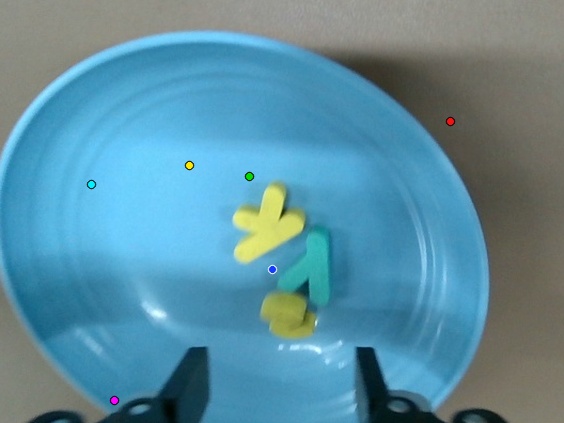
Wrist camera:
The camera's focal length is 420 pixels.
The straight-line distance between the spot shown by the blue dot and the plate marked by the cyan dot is 0.082m.
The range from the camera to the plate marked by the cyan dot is 0.173m.
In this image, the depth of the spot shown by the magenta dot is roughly 0.208m.
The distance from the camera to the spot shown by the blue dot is 0.179m.
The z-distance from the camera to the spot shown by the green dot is 0.164m.
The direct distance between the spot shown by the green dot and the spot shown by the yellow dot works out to 0.024m.
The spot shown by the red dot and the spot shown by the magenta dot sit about 0.201m from each other.
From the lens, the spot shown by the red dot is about 0.149m away.
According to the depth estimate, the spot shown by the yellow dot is 0.166m from the camera.
